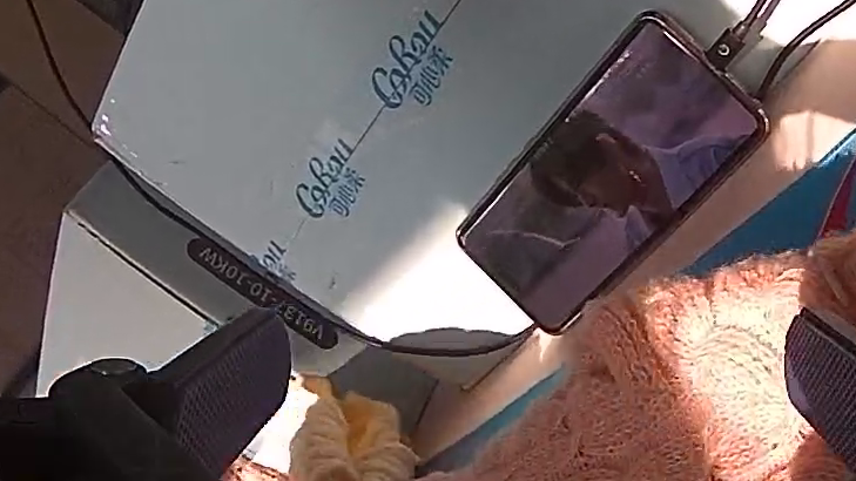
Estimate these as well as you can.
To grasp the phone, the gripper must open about 75 millimetres.
